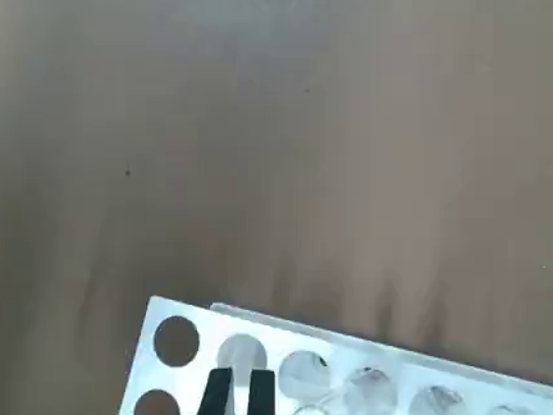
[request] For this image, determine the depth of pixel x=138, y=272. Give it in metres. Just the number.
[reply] 0.332
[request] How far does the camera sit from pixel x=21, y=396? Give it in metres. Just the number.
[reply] 0.330
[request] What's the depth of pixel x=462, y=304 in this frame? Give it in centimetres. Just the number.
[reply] 29.0
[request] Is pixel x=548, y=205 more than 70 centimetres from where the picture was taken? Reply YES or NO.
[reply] NO
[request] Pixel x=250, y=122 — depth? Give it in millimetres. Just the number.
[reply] 340
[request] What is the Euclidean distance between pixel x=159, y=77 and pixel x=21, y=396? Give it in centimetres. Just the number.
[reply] 24.2
